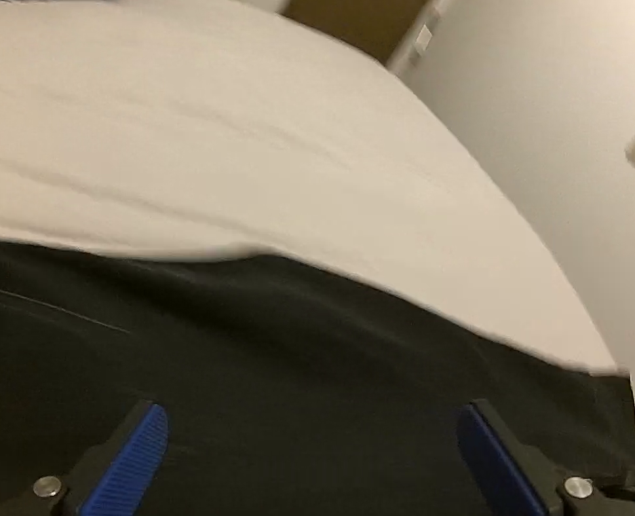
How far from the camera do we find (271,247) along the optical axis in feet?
1.007

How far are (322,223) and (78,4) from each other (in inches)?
25.06

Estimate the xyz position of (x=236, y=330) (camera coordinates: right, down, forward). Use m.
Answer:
(-0.045, 0.040, 0.220)

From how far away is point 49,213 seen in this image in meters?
0.233

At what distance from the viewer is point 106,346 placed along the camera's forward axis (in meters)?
0.175

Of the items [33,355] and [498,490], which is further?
[33,355]

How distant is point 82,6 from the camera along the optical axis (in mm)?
532

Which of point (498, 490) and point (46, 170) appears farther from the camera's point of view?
point (46, 170)

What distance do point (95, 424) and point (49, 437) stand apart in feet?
0.072

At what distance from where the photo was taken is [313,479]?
17.5 centimetres

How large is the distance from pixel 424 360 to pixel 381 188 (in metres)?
0.268

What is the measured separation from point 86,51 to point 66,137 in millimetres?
227

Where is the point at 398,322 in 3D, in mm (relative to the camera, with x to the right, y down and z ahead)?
(60, 47, 292)

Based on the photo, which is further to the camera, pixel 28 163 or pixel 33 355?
pixel 28 163

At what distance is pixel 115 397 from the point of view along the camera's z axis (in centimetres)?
15.7

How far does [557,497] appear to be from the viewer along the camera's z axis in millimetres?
60

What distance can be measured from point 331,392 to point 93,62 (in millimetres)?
473

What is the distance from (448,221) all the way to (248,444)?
427mm

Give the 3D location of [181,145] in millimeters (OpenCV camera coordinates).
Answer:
(-132, -112, 370)

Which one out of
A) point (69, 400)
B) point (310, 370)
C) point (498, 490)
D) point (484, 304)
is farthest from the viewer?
point (484, 304)

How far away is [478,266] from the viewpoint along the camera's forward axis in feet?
1.528

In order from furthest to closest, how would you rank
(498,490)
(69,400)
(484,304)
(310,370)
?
(484,304), (310,370), (69,400), (498,490)

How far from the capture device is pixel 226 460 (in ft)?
0.533
